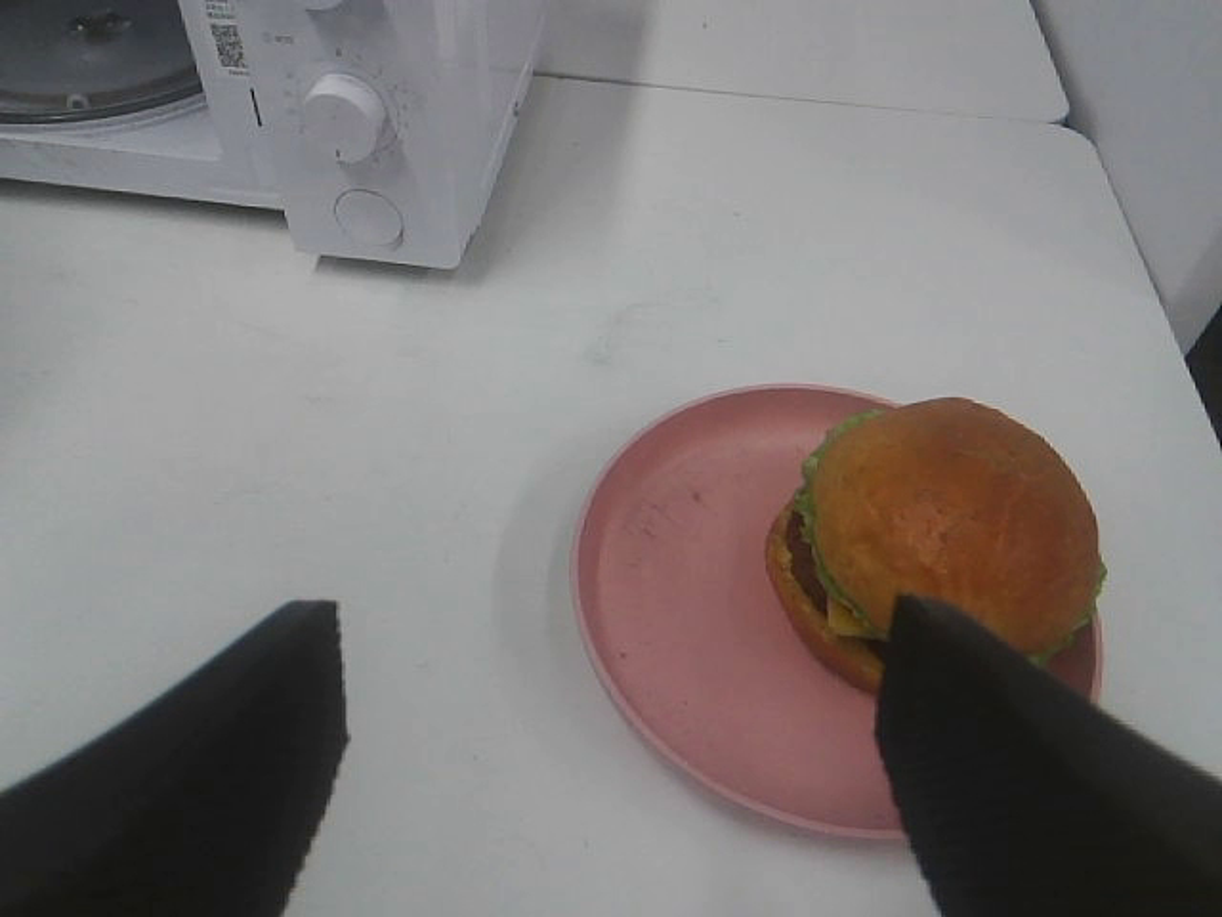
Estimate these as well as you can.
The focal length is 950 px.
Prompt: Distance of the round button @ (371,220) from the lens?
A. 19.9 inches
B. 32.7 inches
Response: A

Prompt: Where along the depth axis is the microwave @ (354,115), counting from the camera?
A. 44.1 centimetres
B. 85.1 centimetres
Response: A

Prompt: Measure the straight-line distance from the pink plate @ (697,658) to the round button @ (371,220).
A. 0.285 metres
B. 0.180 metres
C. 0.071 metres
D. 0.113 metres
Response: A

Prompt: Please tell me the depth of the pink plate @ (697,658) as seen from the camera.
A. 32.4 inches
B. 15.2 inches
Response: B

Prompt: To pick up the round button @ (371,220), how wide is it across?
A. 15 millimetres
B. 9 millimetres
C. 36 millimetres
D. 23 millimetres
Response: C

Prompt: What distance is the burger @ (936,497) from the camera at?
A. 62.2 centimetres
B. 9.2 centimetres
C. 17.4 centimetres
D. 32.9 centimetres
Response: D

